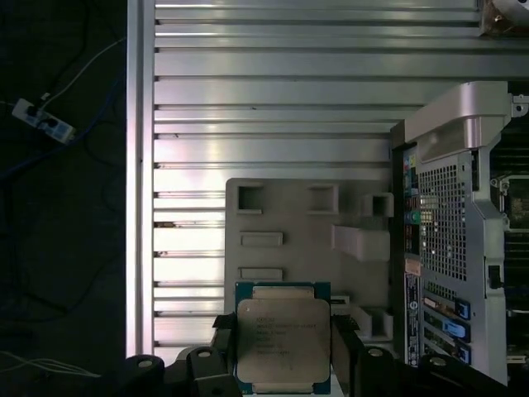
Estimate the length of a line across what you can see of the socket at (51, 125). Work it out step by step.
Real size ≈ 24.4 cm
Endpoints: (15, 105), (72, 137)
Apparent size = √((72 - 15)² + (137 - 105)²) = 65 px
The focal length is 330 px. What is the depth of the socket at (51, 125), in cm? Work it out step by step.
Distance = focal length × real size / apparent size = 330 × 24.4 / 65 = 123.9 cm
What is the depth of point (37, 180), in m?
1.218
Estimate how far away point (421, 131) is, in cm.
35.3
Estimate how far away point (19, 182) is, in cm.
121.4
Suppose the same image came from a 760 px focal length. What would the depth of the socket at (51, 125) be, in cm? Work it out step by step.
Distance = focal length × real size / apparent size = 760 × 24.4 / 65 = 285.3 cm
